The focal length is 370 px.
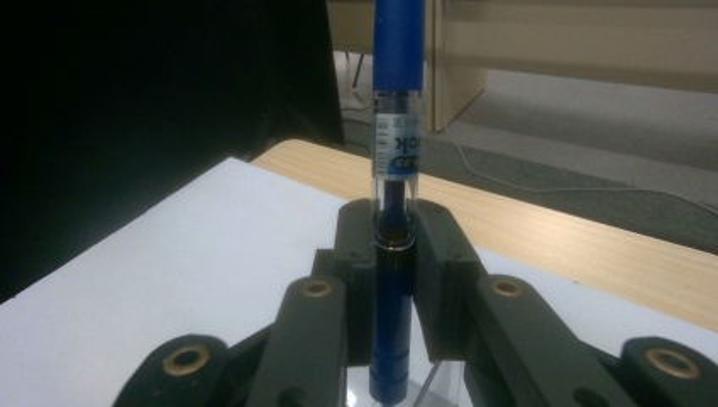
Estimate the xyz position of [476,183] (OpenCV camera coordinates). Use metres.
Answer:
(0.465, -0.076, 1.449)

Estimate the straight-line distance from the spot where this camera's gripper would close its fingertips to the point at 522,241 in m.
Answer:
0.260

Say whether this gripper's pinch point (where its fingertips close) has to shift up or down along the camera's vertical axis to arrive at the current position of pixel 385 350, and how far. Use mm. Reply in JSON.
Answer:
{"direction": "down", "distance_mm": 29}

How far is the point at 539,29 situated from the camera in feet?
4.169

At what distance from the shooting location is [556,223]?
0.341 metres

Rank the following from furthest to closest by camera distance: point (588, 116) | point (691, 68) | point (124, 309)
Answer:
point (588, 116) → point (691, 68) → point (124, 309)

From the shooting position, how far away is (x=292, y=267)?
31.3cm

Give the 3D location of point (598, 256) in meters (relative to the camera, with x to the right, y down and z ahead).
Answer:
(0.201, 0.045, 0.306)

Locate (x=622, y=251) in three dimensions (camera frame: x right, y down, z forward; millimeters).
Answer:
(222, 41, 307)

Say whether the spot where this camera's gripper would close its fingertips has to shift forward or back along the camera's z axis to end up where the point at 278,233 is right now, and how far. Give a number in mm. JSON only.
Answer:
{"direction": "forward", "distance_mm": 235}

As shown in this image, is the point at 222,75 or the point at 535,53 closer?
the point at 222,75

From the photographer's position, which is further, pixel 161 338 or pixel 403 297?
pixel 161 338

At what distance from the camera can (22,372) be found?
10.44 inches

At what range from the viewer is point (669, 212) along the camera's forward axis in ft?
3.973

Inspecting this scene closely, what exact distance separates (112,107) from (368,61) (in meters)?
2.165

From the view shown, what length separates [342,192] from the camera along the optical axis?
0.418 metres

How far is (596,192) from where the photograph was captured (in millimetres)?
1331

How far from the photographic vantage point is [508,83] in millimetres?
2088

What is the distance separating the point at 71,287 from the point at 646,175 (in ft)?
5.556

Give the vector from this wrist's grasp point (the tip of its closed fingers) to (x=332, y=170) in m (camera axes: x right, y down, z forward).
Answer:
(-0.041, -0.047, 0.344)

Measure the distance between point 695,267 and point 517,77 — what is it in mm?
2136

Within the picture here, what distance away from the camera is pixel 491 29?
135.6 centimetres

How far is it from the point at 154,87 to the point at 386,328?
2.342 ft

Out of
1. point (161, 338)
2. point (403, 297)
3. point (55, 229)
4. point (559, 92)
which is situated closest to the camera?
point (403, 297)

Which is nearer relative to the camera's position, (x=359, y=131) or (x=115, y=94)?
(x=115, y=94)

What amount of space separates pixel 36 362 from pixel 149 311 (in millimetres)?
80

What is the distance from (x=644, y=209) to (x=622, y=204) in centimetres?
6.4
